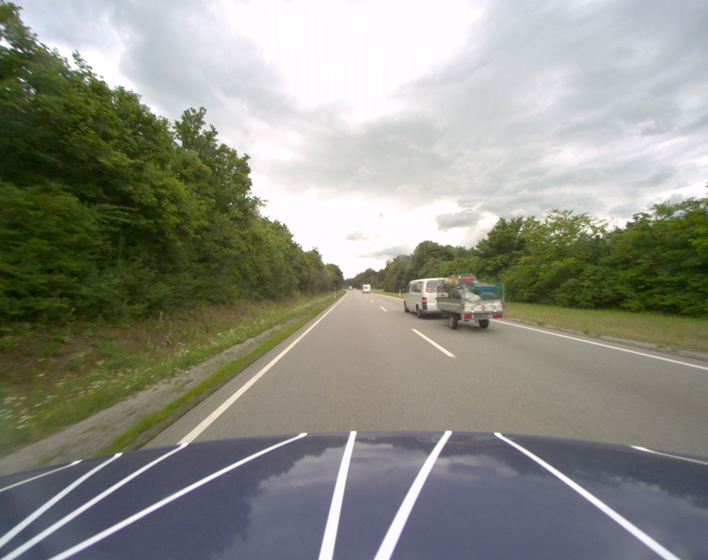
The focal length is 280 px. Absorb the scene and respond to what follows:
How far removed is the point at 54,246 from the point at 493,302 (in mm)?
10721

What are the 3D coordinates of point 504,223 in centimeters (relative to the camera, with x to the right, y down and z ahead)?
(2015, -749, 3799)

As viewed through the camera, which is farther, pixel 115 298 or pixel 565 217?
pixel 565 217

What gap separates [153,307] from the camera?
9369mm

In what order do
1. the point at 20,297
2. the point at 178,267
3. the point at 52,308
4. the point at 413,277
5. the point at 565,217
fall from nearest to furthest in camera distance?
the point at 20,297 < the point at 52,308 < the point at 178,267 < the point at 565,217 < the point at 413,277

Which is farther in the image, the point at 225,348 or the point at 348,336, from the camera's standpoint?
the point at 348,336

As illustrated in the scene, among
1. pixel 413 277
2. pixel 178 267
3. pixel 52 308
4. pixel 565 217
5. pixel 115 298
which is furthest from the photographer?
pixel 413 277

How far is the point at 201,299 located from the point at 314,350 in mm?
8838

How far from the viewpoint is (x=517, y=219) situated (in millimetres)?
39086

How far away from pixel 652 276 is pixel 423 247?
59110 millimetres

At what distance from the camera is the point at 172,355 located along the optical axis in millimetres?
8125

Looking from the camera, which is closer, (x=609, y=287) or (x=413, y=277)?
(x=609, y=287)

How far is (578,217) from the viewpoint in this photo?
2487cm

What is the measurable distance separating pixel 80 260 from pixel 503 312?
10.9 m

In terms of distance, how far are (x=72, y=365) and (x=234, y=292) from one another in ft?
32.0

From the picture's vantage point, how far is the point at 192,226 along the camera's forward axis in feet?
32.0

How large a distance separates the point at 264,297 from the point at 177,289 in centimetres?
1099

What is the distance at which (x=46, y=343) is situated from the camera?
6115 mm

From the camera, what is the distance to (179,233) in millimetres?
10198

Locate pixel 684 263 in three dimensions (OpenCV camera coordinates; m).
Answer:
(18.34, -0.85, 15.65)

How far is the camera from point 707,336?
33.3ft

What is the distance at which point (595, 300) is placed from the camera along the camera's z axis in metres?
20.5

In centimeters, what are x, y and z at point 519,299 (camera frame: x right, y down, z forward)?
(416, 51, 705)
